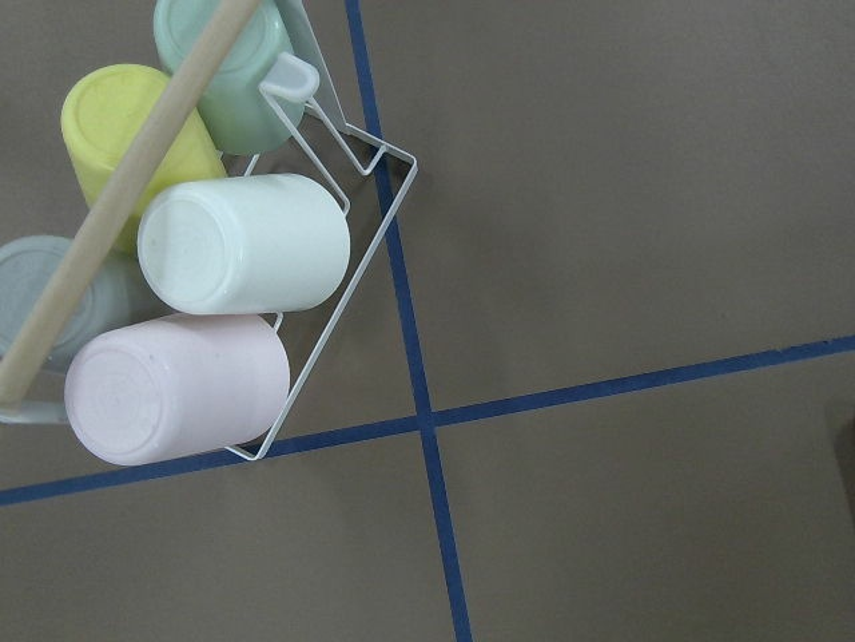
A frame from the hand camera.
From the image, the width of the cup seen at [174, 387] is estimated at 0.061 meters.
